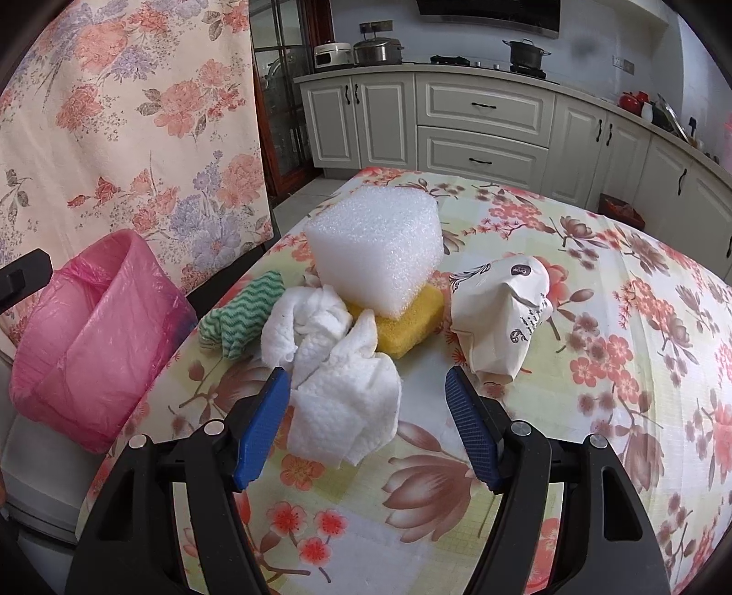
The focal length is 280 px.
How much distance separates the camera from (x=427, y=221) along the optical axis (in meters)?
0.151

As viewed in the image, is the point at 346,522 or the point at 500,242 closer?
the point at 346,522

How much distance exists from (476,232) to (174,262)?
1.619 ft

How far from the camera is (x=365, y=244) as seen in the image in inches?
5.25

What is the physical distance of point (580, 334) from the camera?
0.561ft

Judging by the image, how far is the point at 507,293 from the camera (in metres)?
0.145

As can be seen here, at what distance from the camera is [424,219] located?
0.149 metres

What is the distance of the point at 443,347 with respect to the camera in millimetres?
182

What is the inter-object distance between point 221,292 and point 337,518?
0.569 meters

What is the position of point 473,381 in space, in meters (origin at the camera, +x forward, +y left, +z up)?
(0.161, -0.065, -0.049)

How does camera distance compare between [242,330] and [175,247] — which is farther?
[175,247]

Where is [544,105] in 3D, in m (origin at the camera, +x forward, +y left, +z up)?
(0.923, -0.863, 0.963)

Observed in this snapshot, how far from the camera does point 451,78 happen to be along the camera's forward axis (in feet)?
3.437

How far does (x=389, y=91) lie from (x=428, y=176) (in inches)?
51.69

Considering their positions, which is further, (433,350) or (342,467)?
(433,350)

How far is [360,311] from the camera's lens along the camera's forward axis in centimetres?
16.3

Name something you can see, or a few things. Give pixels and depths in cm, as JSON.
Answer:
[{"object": "floral-clothed table", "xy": [594, 366], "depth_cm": 15.1}, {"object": "crumpled white paper towel", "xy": [347, 403], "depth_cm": 12.2}, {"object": "green zigzag cloth", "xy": [238, 320], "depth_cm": 17.8}, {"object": "yellow sponge", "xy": [406, 325], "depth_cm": 16.0}, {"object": "crumpled printed paper bag", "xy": [498, 311], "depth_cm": 14.6}, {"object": "white foam block", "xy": [375, 247], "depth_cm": 13.3}]

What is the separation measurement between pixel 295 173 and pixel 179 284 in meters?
1.672
